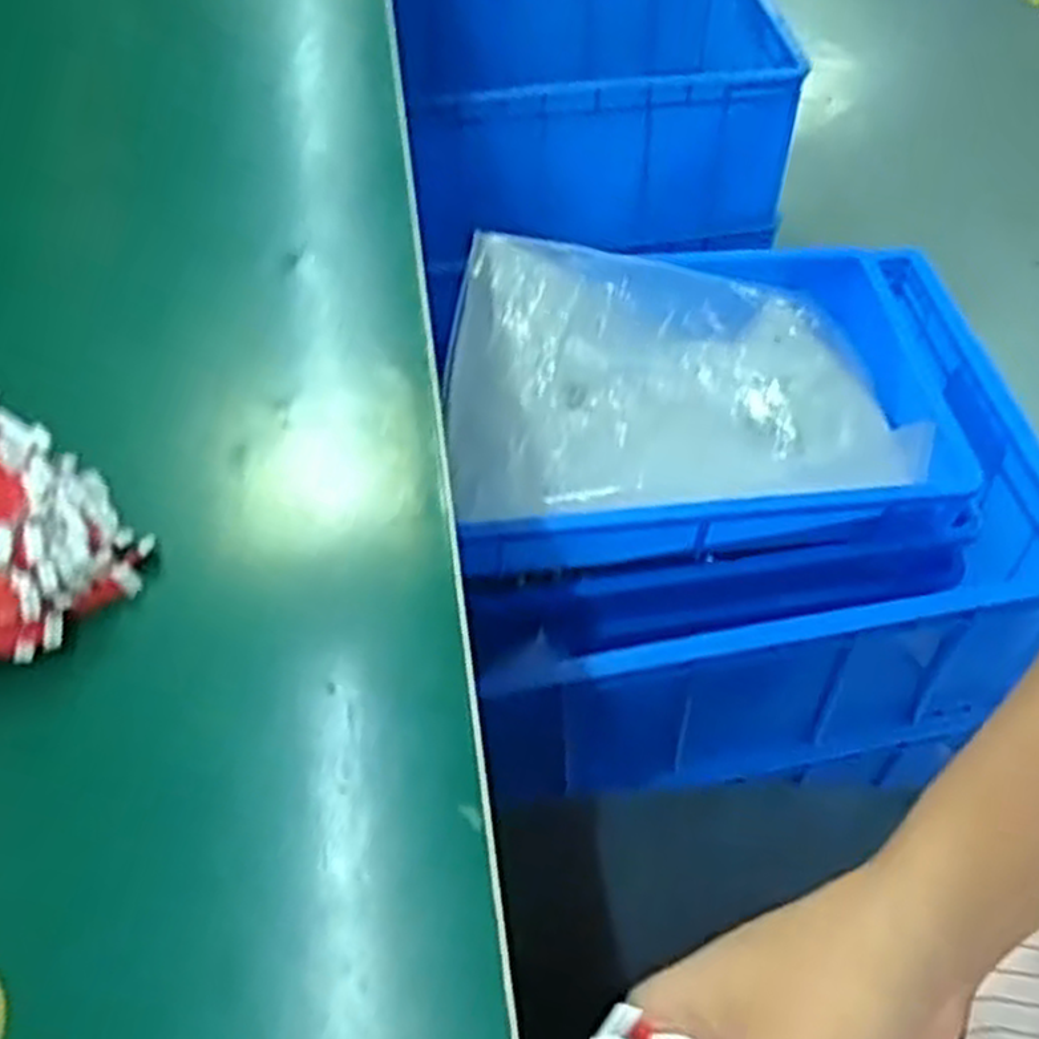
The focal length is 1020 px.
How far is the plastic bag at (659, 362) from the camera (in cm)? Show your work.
Edges: (450, 471), (929, 436)
Real size ≈ 38.4 cm
Size in the image = √((929 - 450)² + (471 - 436)²) = 480 px
Depth = focal length · real size / size in the image = 1020 · 38.4 / 480 = 81.6 cm
